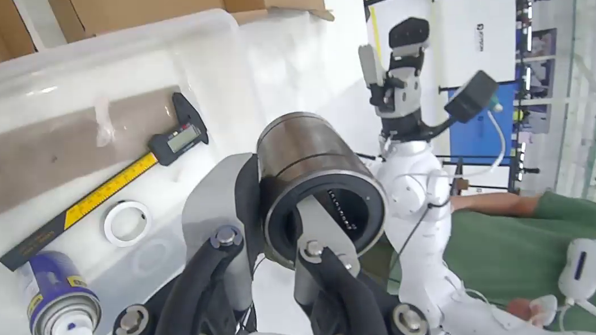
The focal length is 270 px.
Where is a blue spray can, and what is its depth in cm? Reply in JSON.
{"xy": [59, 305], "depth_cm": 17.4}
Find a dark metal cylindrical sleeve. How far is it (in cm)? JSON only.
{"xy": [316, 186], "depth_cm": 11.3}
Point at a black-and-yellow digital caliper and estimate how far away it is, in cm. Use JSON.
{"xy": [107, 188], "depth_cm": 26.8}
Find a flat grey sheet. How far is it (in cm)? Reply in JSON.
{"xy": [40, 158], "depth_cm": 22.9}
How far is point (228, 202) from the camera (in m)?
0.10
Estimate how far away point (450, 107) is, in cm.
31.0
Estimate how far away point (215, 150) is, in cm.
37.6
